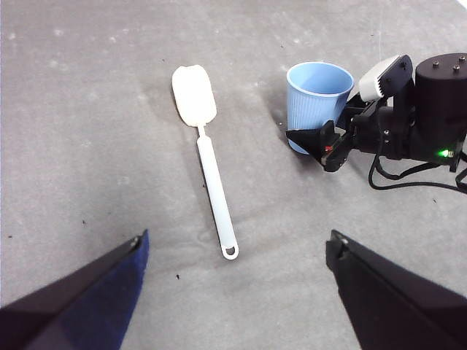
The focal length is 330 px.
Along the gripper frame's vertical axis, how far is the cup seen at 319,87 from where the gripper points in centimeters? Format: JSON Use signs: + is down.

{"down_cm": -2.6}

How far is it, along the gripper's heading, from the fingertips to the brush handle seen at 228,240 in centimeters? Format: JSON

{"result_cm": 22.4}

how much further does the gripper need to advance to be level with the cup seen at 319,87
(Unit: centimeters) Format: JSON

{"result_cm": 35.4}

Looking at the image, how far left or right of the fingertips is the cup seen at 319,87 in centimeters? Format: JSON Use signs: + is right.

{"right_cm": 11.1}

